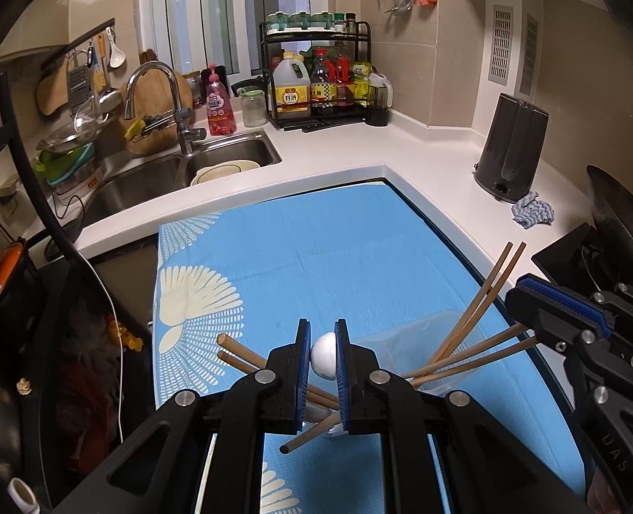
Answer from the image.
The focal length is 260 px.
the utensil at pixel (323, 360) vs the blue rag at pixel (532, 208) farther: the blue rag
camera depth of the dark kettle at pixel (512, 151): 39.0 cm
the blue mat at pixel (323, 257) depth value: 44.5 cm
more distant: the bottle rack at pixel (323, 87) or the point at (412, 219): the bottle rack at pixel (323, 87)
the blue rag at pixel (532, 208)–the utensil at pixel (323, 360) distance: 60.8 cm
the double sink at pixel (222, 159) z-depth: 81.5 cm
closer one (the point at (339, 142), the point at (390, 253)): the point at (390, 253)
